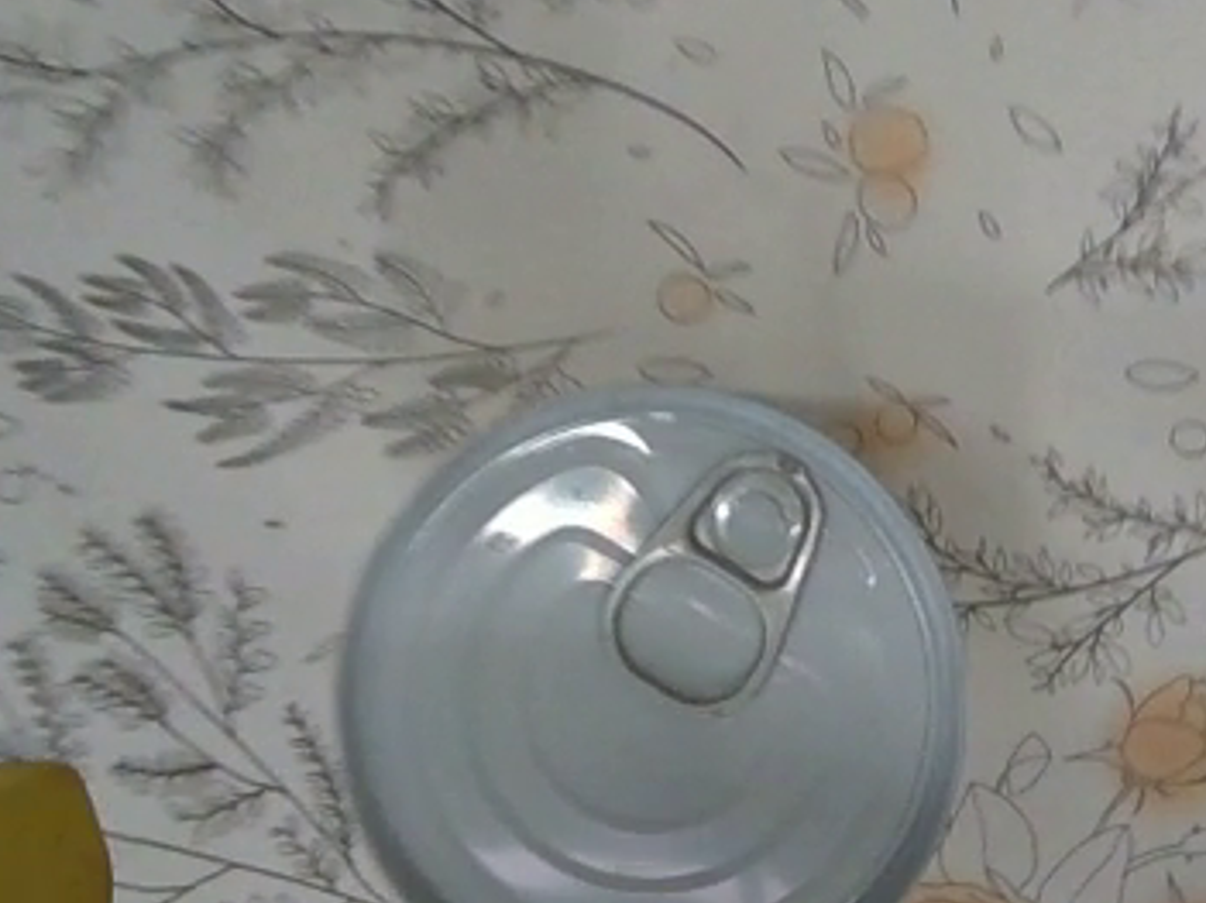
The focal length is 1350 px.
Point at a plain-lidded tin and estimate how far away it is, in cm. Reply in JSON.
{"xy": [651, 660], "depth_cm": 15.8}
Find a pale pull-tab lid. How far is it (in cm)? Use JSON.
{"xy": [702, 606], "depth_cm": 15.9}
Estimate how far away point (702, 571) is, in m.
0.159
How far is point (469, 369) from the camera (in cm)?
22.3
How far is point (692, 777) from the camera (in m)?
0.157
